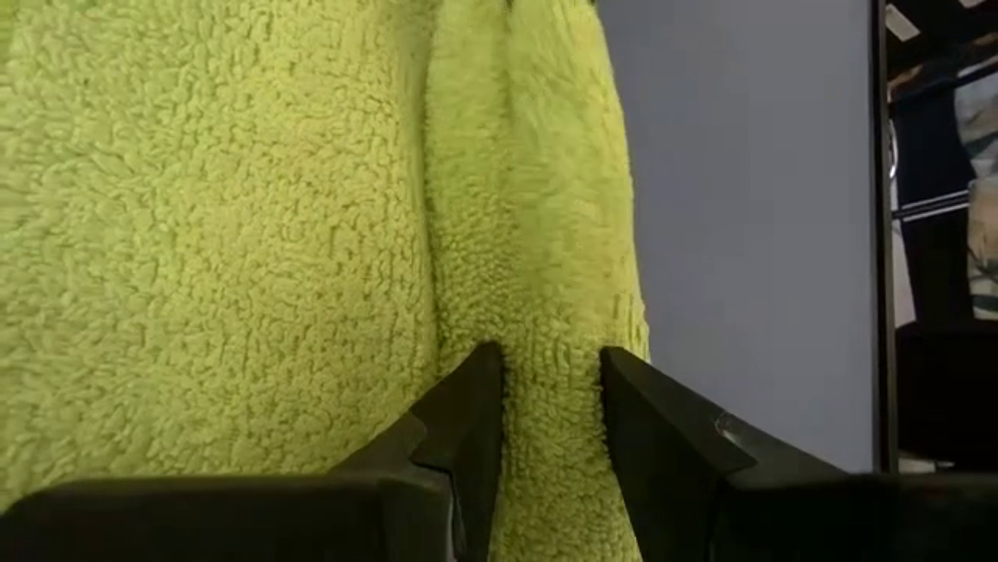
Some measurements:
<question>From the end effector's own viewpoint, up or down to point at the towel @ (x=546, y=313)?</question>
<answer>Up, in the image.</answer>
